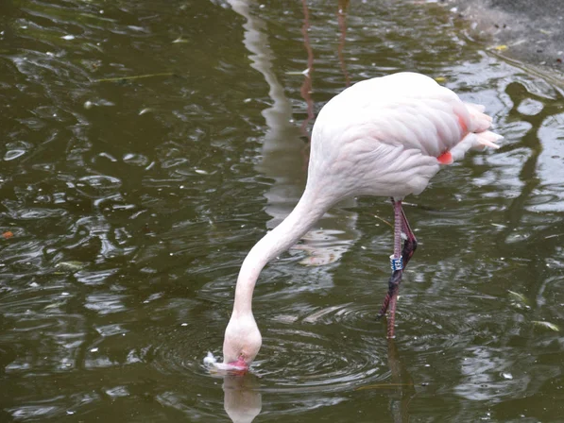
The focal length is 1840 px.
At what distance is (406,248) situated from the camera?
1081cm

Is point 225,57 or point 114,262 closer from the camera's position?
point 114,262

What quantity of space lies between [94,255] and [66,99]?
490cm

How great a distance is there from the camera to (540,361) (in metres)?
9.10

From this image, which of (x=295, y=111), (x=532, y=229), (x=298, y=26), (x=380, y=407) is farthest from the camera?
(x=298, y=26)

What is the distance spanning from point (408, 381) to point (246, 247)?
9.89ft

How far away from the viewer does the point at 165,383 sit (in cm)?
876

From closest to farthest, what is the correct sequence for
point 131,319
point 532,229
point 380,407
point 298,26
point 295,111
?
point 380,407 < point 131,319 < point 532,229 < point 295,111 < point 298,26

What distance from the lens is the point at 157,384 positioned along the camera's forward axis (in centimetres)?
874

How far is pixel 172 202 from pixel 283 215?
0.88m

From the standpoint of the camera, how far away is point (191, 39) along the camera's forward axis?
1927 cm

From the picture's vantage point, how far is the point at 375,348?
9555 mm

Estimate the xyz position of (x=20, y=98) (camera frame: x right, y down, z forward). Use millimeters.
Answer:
(-2286, -986, 16046)

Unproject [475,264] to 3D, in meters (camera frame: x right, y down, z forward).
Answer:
(1.18, 0.32, 11.15)

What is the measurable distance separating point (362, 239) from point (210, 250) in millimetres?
1034

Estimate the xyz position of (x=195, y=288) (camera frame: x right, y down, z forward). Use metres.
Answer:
(-0.51, 0.45, 10.76)

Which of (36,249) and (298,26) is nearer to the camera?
(36,249)

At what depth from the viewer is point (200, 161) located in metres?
14.1

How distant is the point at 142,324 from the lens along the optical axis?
390 inches

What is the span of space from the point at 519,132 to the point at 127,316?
5.81 meters

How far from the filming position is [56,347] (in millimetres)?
9422

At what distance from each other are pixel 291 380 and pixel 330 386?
25 cm
